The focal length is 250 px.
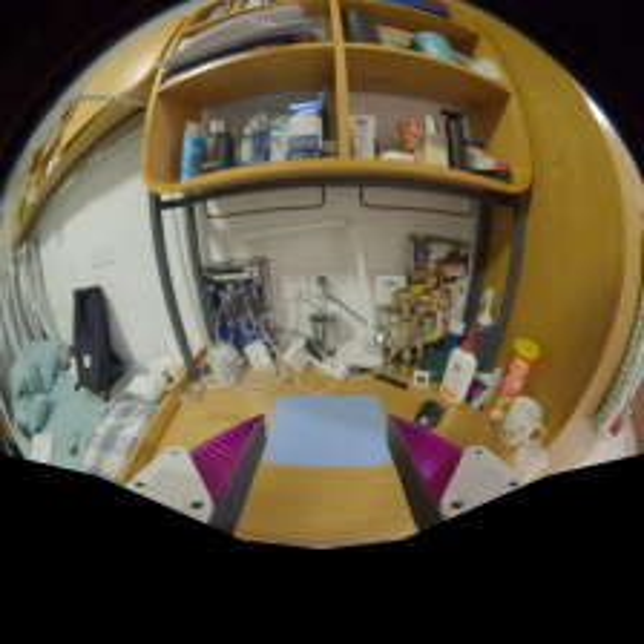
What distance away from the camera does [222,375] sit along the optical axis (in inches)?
26.87

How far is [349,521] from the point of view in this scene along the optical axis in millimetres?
337

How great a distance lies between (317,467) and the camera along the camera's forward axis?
45.3cm

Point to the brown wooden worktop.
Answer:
(323, 507)

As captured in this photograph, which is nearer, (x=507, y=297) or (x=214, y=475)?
(x=214, y=475)

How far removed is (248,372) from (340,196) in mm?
586

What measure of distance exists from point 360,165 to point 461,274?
1.516 ft

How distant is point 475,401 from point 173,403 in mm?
816

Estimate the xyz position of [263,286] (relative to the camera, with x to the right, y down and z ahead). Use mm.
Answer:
(-170, -100, 700)

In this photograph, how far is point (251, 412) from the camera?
595mm

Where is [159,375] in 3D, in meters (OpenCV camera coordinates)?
(-0.602, 0.199, 0.771)

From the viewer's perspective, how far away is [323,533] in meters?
0.318

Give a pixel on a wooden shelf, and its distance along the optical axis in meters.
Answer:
(334,168), 0.387 meters

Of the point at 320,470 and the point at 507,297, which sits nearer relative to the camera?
the point at 320,470

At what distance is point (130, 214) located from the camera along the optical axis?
670 mm

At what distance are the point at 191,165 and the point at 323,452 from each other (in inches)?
27.21

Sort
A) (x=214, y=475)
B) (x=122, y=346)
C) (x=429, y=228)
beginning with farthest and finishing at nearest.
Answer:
(x=122, y=346)
(x=429, y=228)
(x=214, y=475)

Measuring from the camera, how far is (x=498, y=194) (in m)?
0.455

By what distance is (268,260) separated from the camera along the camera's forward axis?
0.743 meters
